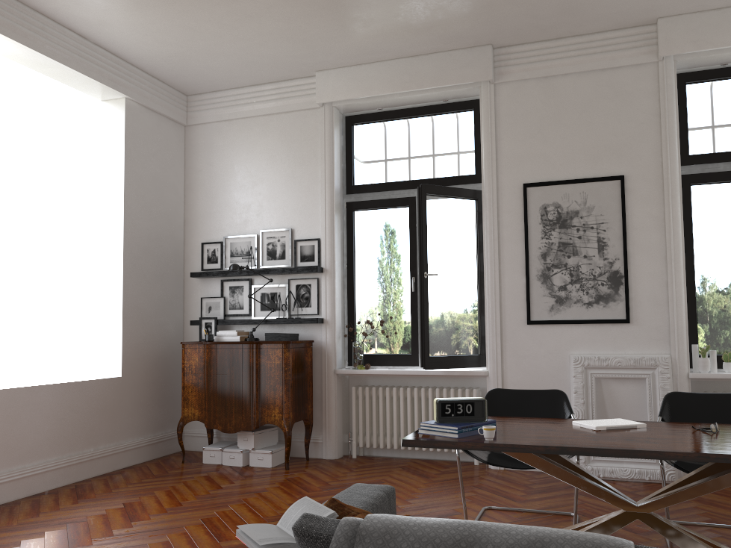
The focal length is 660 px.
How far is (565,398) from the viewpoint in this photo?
4.60m

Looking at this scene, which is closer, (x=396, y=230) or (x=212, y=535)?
(x=212, y=535)

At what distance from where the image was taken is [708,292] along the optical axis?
5.93 metres

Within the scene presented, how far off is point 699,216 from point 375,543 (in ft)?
17.7

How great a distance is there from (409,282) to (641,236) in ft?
7.39

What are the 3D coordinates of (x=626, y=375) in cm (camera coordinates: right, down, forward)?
(228, 89, 579)

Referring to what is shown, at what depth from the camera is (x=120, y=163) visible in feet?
21.6

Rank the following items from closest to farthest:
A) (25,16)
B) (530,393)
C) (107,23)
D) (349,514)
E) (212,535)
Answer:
(349,514) < (212,535) < (530,393) < (25,16) < (107,23)

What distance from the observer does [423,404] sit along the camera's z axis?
6537 mm

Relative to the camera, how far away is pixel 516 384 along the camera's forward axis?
242 inches

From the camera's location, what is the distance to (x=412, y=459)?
21.7ft

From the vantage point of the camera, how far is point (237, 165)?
7.31m

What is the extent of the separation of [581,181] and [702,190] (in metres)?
1.08

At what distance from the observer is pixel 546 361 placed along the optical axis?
239 inches

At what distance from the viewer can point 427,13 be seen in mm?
5690

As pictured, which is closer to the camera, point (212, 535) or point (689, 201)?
point (212, 535)

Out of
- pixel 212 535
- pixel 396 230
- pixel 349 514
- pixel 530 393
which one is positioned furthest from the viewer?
pixel 396 230

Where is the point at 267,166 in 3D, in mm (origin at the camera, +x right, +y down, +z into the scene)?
(-1060, -1160, 7185)

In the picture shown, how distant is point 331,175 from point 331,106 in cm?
73

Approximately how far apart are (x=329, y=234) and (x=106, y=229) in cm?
223

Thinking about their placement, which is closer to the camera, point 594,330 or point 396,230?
point 594,330

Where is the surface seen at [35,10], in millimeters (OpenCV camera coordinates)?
(-2754, -2195, 5537)

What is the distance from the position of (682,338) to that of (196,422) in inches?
195
